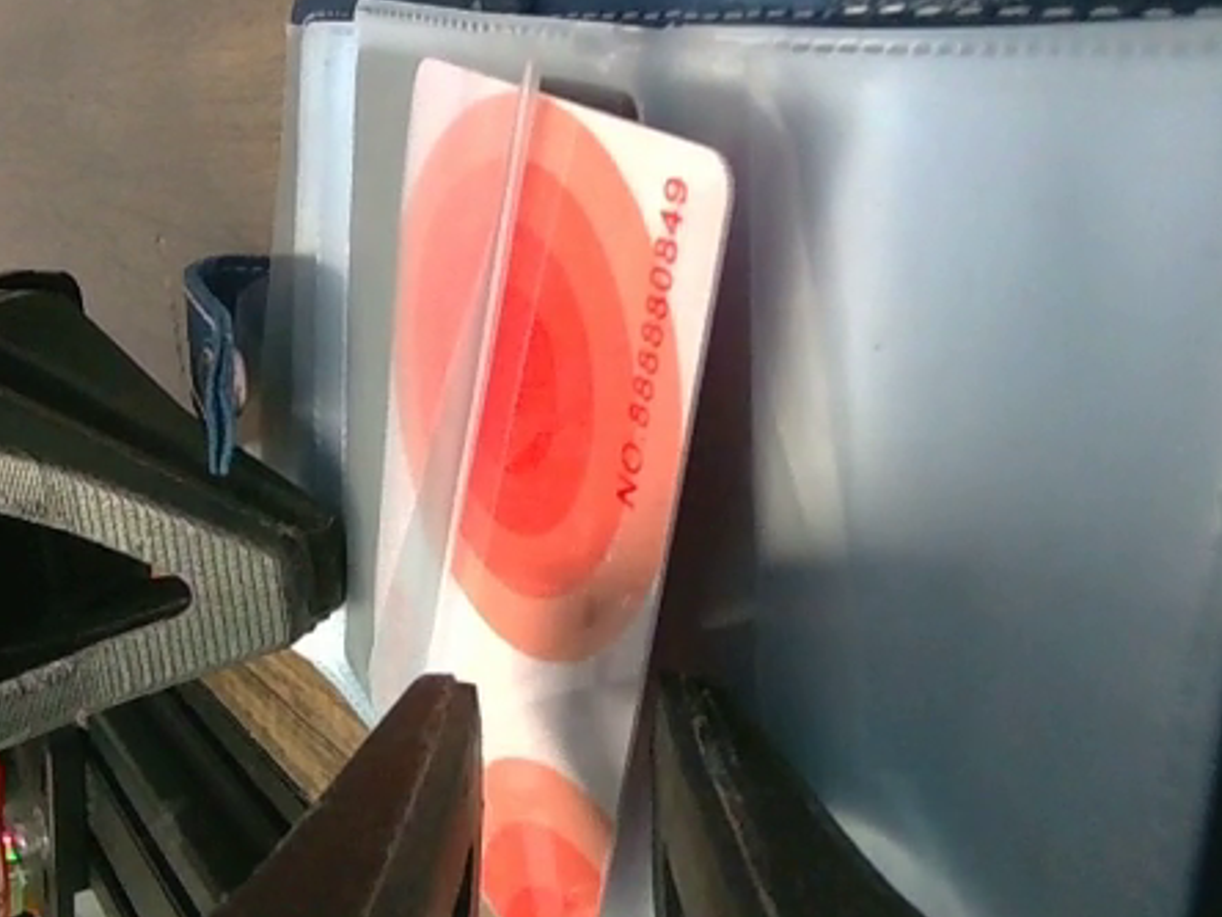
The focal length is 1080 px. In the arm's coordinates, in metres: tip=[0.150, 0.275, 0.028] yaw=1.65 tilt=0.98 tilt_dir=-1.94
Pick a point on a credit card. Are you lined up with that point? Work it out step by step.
Credit card: at (565, 227)
Spot straight below the gripper: (587, 734)
Error right in the picture ≈ -0.001 m
Error up in the picture ≈ 0.045 m
Picture right, in the arm's axes = (cos(yaw), sin(yaw)) = (cos(1.65), sin(1.65)) = (-0.079, 0.997)
Picture up, in the arm's axes = (-sin(yaw), cos(yaw)) = (-0.997, -0.079)
Move = error right · picture right + error up · picture up = -0.001 · (-0.079, 0.997) + 0.045 · (-0.997, -0.079) = (-0.045, -0.005) m
Target = tip + move = (0.150, 0.275) + (-0.045, -0.005) = (0.105, 0.270) m
Length of the move = √((-0.045)² + (-0.005)²) = 0.045 m
Lined up (within 0.02 m)? 0.045 ≥ 0.02, so no
